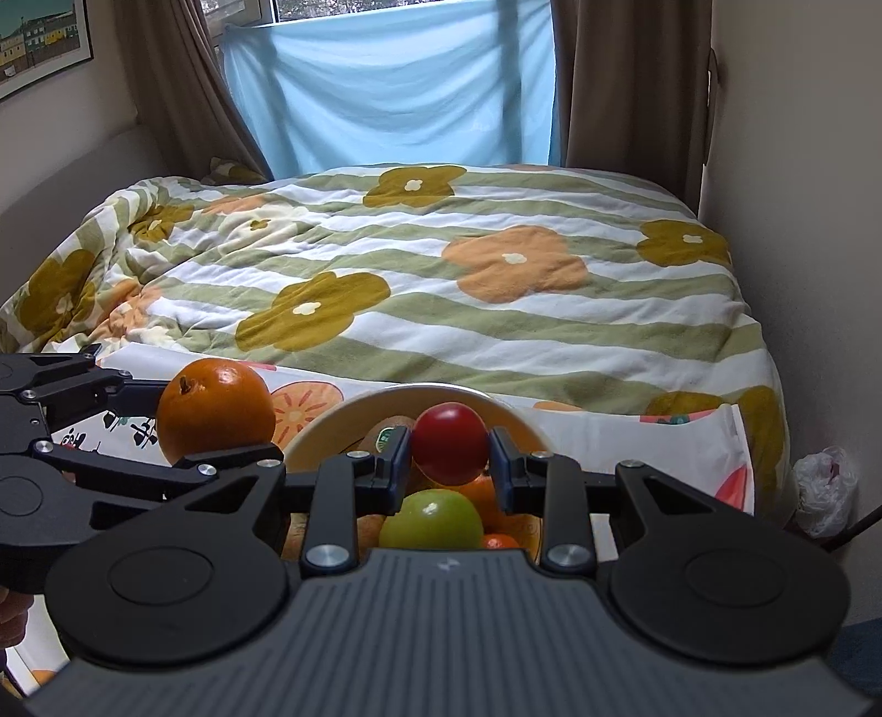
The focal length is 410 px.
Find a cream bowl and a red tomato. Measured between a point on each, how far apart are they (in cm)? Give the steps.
Cream bowl: at (325, 428), depth ≈ 28.3 cm
Red tomato: at (451, 450), depth ≈ 13.3 cm
Offset in the image plane ≈ 9.3 cm
Depth offset = 28.3 − 13.3 = 15.0 cm
Total distance = √(offset in the image plane² + depth offset²) = √(9.3² + 15.0²) = 17.6 cm
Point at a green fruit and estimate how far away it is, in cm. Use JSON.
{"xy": [431, 519], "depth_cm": 18.5}
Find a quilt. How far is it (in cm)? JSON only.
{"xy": [441, 287], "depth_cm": 73.9}
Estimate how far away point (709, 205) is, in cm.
105.0
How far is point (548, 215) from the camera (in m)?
0.912
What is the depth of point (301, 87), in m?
1.310
